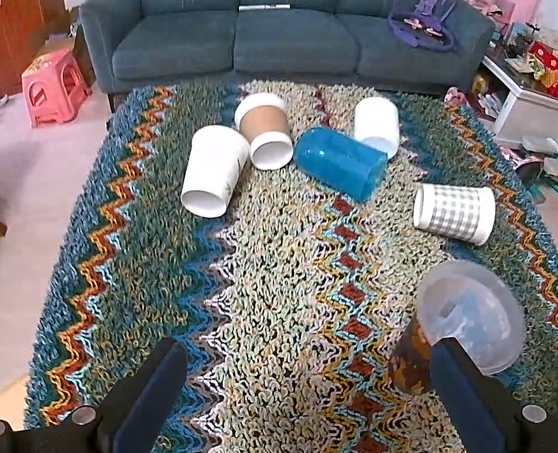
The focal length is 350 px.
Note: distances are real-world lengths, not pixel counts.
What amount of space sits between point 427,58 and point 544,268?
140.3cm

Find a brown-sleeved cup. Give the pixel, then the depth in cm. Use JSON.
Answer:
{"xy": [265, 130], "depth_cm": 40.6}

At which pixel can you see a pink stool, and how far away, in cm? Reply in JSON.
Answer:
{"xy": [54, 87], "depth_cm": 144.6}

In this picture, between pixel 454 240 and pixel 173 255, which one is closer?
pixel 173 255

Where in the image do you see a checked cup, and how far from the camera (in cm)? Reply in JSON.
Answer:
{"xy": [454, 212], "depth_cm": 34.7}

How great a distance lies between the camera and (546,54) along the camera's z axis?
1287 mm

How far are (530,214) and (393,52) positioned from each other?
1.27 m

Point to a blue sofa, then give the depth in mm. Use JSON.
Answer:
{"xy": [295, 41], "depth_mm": 1418}

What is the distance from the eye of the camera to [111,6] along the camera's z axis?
4.264 ft

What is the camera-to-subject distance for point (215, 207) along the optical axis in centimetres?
37.6

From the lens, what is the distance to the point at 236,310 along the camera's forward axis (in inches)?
12.55

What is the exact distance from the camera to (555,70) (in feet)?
4.10

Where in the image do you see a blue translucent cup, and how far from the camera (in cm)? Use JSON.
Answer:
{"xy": [340, 160], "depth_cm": 38.6}

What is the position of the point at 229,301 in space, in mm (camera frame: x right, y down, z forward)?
(-48, 71, 325)

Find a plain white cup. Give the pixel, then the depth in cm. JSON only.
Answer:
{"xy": [377, 124], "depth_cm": 44.1}

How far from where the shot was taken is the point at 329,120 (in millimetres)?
518

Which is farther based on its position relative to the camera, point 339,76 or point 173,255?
point 339,76

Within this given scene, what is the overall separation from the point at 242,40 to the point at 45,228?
3.780ft

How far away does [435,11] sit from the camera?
5.222ft

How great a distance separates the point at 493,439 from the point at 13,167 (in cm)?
196.5

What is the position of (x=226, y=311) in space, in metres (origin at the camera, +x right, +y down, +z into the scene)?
(-0.050, 0.079, 0.319)

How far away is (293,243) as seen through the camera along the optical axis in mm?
371
